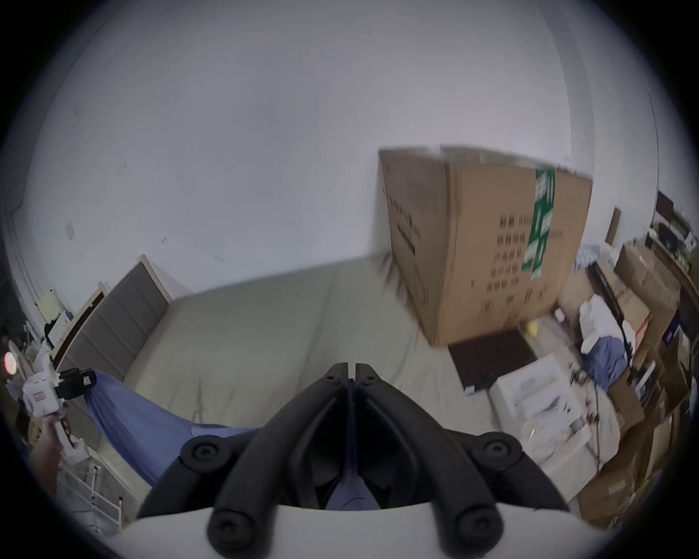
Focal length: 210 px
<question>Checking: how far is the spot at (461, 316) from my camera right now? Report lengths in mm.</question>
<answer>That's 498 millimeters.</answer>
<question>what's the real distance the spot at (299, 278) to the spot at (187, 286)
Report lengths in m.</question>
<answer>Close to 0.814 meters.</answer>
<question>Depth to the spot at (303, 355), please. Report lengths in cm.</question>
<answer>62.8 centimeters.</answer>
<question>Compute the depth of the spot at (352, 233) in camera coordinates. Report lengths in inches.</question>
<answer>Approximately 39.6 inches.</answer>
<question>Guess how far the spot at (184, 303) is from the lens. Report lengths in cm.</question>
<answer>I'd estimate 103.2 centimeters.</answer>
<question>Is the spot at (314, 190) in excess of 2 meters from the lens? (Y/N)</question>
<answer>N</answer>
